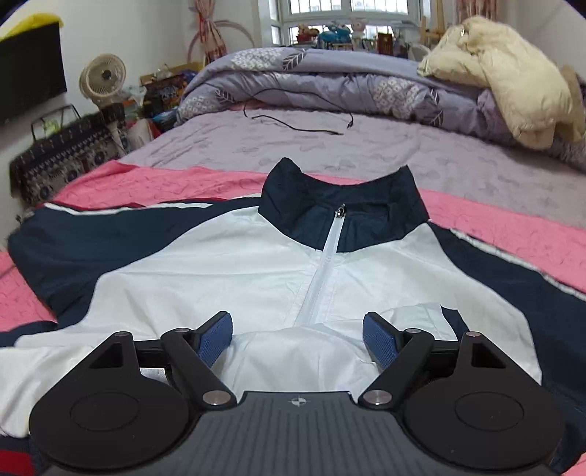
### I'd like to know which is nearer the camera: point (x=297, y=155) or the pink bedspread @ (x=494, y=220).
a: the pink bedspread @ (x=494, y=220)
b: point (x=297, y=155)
a

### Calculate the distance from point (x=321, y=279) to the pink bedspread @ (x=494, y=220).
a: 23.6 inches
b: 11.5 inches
b

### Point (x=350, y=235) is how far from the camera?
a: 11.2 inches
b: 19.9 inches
a

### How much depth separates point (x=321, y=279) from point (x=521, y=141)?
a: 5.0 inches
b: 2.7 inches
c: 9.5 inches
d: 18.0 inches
c

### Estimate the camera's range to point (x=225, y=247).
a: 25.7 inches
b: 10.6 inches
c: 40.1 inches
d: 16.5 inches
b

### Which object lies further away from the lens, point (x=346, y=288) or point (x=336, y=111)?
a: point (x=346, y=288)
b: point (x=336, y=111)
b

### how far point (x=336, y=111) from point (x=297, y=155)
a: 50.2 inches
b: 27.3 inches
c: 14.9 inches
c

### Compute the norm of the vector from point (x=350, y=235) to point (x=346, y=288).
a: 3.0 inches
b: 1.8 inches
a

